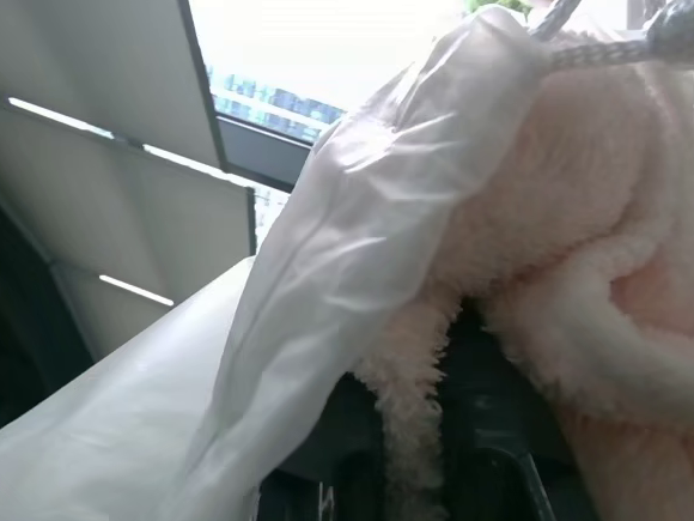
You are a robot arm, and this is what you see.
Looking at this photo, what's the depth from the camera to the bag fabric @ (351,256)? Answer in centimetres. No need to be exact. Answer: About 7cm from the camera.
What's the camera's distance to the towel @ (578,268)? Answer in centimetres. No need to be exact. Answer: Depth: 7cm.
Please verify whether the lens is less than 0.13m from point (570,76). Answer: Yes
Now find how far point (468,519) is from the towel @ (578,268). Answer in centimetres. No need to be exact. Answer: I'd say 4cm.
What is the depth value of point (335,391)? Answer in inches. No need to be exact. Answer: Depth: 3in.
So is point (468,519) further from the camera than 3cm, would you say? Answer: Yes
